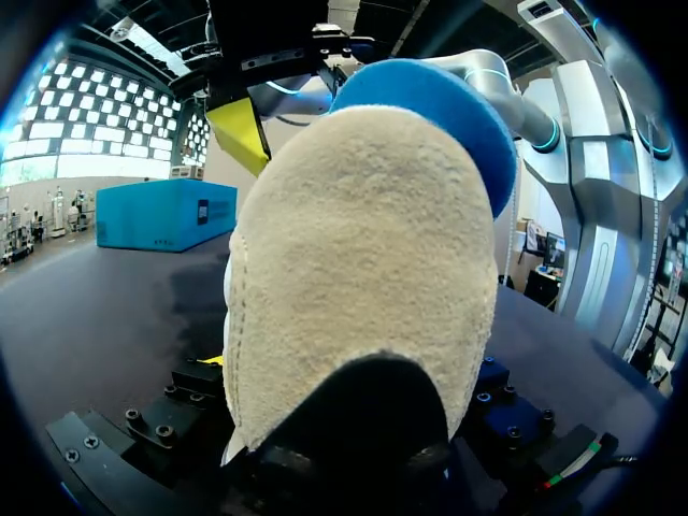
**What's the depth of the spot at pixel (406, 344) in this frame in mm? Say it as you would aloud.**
forty-one millimetres

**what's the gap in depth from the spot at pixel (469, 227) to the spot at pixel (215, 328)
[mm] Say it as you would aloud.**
one hundred eighteen millimetres

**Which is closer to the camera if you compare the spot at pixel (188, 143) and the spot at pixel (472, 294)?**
the spot at pixel (472, 294)

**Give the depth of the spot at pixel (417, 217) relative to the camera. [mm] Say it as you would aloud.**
forty-three millimetres

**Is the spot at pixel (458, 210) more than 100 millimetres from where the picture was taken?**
no

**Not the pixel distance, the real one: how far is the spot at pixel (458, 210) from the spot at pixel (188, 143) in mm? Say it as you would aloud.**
six thousand four hundred fifty-three millimetres

